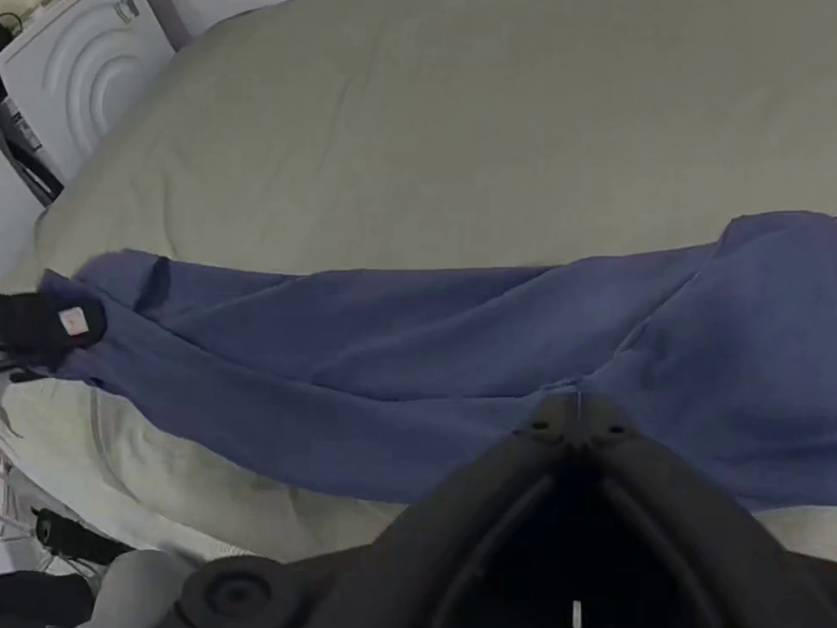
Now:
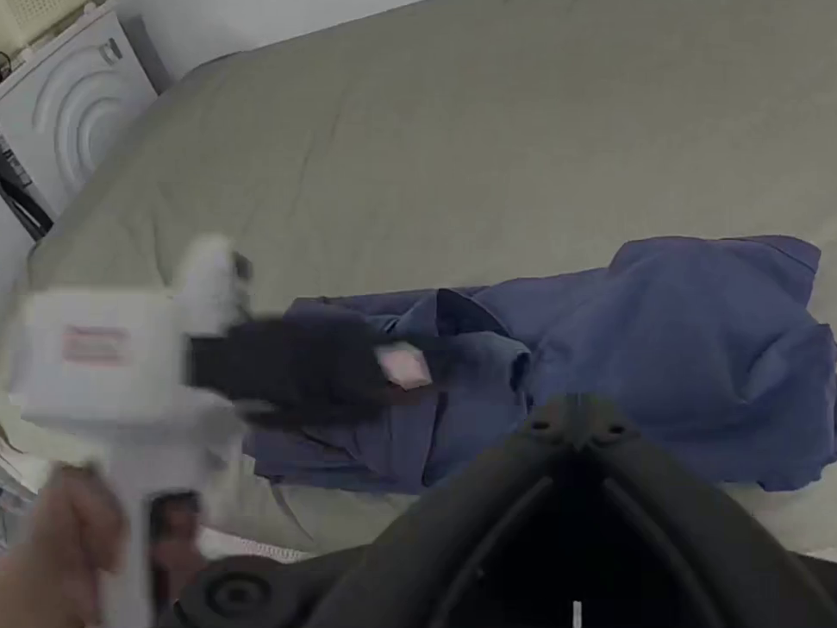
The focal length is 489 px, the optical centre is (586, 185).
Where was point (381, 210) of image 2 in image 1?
[425, 173]
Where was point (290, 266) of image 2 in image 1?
[317, 236]
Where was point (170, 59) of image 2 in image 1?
[189, 15]
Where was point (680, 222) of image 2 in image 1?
[779, 196]
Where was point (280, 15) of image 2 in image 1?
out of view
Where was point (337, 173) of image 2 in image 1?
[372, 131]
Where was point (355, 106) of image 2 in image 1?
[391, 58]
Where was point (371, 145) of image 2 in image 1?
[411, 99]
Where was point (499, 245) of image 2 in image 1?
[569, 216]
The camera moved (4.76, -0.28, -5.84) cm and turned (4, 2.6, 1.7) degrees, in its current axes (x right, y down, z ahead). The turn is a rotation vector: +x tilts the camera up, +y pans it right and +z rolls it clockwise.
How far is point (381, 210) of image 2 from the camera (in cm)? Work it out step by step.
In image 1: (425, 173)
Lens distortion: too large to triangulate
Estimated depth ≈ 47.9 cm
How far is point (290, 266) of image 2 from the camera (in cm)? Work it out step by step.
In image 1: (317, 236)
Lens distortion: too large to triangulate
Estimated depth ≈ 43.5 cm
